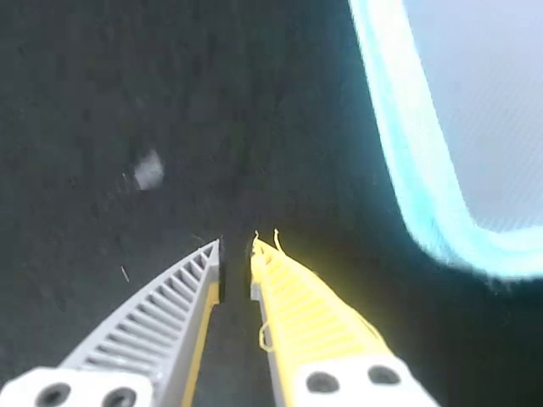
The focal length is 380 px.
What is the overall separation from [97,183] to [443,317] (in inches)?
5.41

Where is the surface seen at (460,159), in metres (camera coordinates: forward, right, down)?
(0.142, 0.073, -0.014)

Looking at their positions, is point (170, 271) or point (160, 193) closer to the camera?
point (170, 271)

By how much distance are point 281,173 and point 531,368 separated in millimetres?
109

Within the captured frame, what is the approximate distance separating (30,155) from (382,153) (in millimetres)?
139

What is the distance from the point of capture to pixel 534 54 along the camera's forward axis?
0.143 metres

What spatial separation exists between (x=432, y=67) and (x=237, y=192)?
3.46 inches

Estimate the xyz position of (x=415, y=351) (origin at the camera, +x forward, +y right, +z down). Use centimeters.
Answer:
(13.4, 5.3, 5.3)

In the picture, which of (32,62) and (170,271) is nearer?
(170,271)

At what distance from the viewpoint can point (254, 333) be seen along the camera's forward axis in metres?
0.140

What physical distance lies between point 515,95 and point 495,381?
0.333 ft

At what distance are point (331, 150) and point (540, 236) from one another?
78mm

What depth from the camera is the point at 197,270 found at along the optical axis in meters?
0.112

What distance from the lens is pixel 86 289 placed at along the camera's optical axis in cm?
14.9

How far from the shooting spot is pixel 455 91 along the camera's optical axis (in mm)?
145

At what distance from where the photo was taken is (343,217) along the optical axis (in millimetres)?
143

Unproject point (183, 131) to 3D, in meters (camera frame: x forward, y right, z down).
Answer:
(0.152, -0.031, -0.027)

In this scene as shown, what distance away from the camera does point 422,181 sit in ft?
0.459

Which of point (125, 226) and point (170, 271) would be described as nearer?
point (170, 271)

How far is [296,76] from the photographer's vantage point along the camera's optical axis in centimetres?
15.0

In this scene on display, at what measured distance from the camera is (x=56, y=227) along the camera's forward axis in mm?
152
